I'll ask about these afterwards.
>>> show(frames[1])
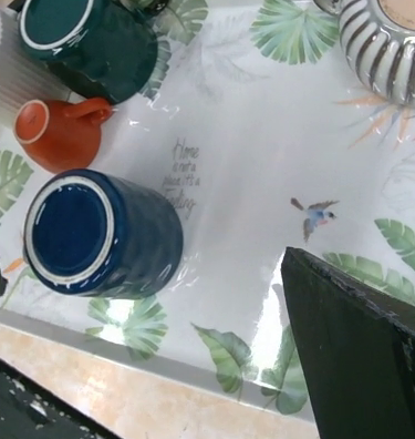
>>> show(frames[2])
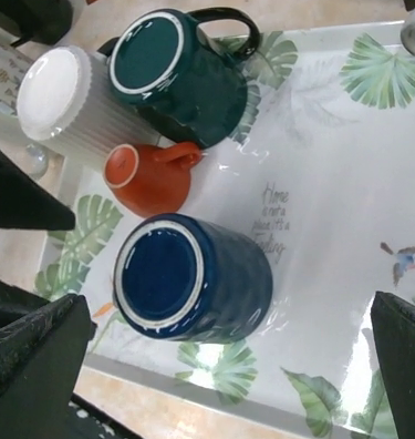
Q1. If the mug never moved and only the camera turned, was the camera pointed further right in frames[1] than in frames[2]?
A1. Yes

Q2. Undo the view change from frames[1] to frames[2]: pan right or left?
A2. Right

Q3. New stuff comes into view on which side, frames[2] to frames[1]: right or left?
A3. Right

